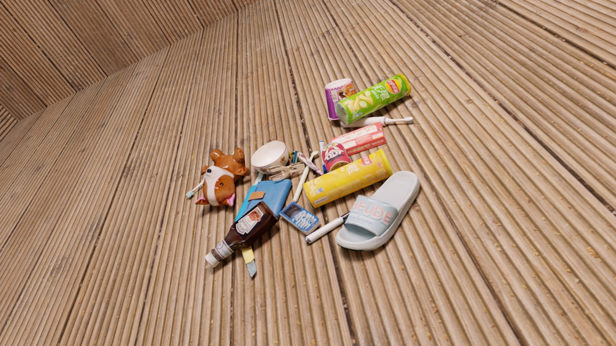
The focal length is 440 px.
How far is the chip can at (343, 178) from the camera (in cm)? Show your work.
Edge pixels: (307, 197), (388, 161)
True size across the line of sight ≈ 21.5 cm
Apparent size = √((388 - 307)² + (197 - 161)²) = 89 px
Distance = focal length × true size / apparent size = 440 × 21.5 / 89 = 106.3 cm
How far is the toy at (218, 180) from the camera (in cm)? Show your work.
Edge pixels: (217, 148), (217, 206)
True size across the line of sight ≈ 16.7 cm
Apparent size = 206 - 148 = 58 px
Distance = focal length × true size / apparent size = 440 × 16.7 / 58 = 126.7 cm
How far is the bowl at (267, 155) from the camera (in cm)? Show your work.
Edge pixels: (251, 165), (287, 149)
True size across the line of sight ≈ 11.3 cm
Apparent size = √((287 - 251)² + (165 - 149)²) = 39 px
Distance = focal length × true size / apparent size = 440 × 11.3 / 39 = 127.5 cm
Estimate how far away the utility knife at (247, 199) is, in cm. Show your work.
Edge pixels: (261, 173), (235, 221)
True size across the line of sight ≈ 15.3 cm
Apparent size = √((261 - 235)² + (221 - 173)²) = 55 px
Distance = focal length × true size / apparent size = 440 × 15.3 / 55 = 122.4 cm
